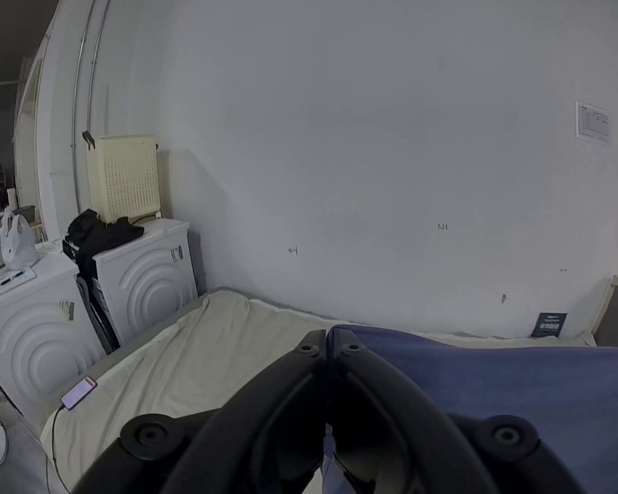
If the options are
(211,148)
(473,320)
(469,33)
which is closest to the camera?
(469,33)

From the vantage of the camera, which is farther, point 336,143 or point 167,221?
point 167,221

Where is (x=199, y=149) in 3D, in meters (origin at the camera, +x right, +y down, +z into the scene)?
(-0.595, -0.508, 1.213)

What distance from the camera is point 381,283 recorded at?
41.25 inches

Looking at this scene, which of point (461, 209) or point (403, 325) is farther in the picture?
point (403, 325)

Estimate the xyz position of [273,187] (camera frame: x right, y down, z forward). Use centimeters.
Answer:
(-16.4, -26.5, 110.7)

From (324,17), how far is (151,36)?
1.33m

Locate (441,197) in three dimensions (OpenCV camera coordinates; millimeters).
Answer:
(494, -176, 842)

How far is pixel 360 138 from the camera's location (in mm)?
886

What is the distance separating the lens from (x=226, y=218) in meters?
1.27

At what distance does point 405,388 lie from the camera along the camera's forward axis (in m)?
0.07

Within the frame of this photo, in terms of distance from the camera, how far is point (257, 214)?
118.5 cm

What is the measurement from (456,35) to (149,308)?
1772 millimetres

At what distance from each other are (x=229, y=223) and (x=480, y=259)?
118.9cm

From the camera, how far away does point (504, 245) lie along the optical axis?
796 mm

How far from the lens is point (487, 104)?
2.151 ft

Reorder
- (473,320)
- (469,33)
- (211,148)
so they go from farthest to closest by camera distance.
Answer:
1. (211,148)
2. (473,320)
3. (469,33)

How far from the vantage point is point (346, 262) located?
3.553 ft

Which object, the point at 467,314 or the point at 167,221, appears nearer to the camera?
the point at 467,314

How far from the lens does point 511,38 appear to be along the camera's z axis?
1.654 ft

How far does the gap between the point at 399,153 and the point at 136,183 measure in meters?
1.28

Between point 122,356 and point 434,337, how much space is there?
4.125 feet

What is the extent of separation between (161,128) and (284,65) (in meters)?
0.90
